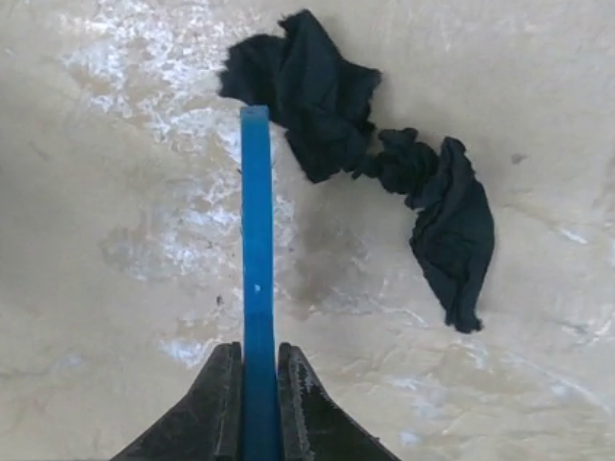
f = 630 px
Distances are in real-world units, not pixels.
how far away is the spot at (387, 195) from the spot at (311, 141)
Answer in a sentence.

It comes to 37 mm.

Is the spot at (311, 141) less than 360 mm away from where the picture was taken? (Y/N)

Y

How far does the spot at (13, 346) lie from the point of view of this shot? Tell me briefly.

Depth: 322 mm.

